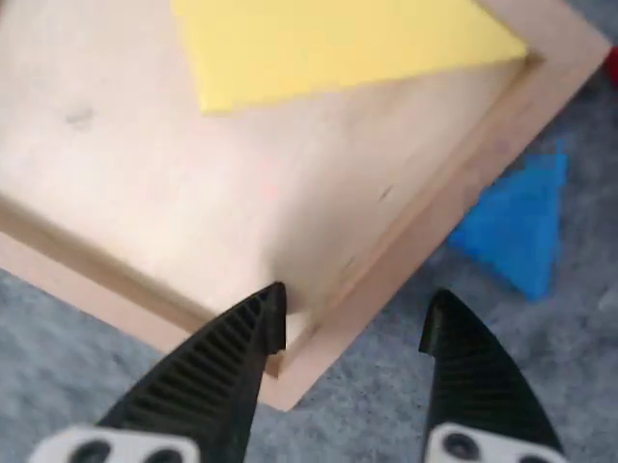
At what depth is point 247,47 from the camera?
0.10 m

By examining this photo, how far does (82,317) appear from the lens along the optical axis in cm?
12.6

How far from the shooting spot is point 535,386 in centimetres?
13.2

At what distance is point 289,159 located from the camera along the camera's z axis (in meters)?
0.11

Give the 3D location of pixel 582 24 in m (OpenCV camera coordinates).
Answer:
(0.058, -0.042, 0.091)

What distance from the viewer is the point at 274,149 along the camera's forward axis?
0.11 m

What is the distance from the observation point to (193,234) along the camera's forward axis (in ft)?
0.38

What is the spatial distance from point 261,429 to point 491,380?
0.08m

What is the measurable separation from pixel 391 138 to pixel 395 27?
2.4 cm

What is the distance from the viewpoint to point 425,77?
9.9cm

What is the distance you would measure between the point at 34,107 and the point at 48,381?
0.274ft

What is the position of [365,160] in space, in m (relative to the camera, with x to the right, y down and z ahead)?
(0.015, -0.016, 0.107)

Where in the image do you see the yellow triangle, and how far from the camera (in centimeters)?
(327, 43), 9.5 centimeters

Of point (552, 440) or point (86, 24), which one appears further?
point (86, 24)

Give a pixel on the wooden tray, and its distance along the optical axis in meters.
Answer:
[417,255], 0.110 meters

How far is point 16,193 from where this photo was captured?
113mm

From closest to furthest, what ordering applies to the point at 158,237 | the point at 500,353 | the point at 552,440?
the point at 552,440 → the point at 500,353 → the point at 158,237

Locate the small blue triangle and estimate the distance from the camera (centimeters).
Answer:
(516, 227), 10.8 centimeters

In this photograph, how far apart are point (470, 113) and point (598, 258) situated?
0.06 metres

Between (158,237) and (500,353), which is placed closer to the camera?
(500,353)
